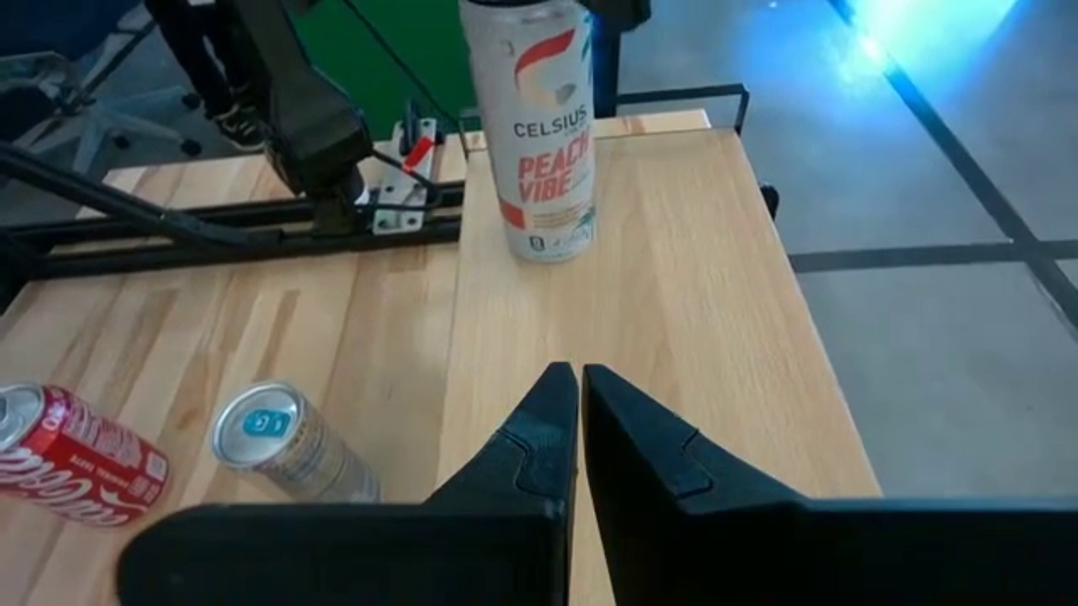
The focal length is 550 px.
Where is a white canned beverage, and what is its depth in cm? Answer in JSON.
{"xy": [529, 36], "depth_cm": 23.9}
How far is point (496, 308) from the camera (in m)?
0.32
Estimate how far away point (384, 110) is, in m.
1.47
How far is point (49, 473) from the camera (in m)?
0.34
